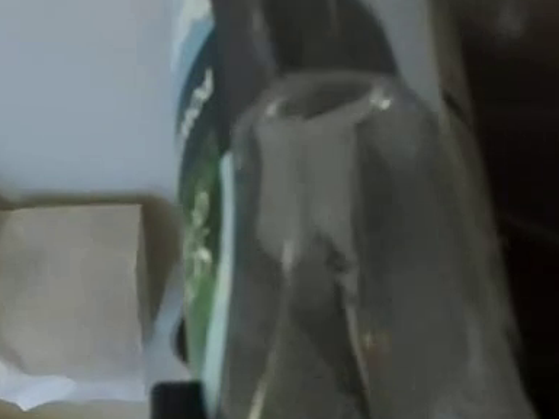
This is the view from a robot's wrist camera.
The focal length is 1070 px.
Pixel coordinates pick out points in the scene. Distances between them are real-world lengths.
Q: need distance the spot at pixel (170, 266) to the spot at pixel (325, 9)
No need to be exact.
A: Around 20 cm
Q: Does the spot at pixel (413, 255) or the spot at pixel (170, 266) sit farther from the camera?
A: The spot at pixel (170, 266)
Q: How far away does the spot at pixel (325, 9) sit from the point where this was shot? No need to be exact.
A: Around 18 cm
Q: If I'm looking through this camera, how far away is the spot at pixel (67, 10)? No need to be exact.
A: Around 30 cm
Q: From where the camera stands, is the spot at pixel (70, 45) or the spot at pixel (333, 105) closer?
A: The spot at pixel (333, 105)
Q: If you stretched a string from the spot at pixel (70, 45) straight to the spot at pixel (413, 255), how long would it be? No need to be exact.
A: Around 18 cm
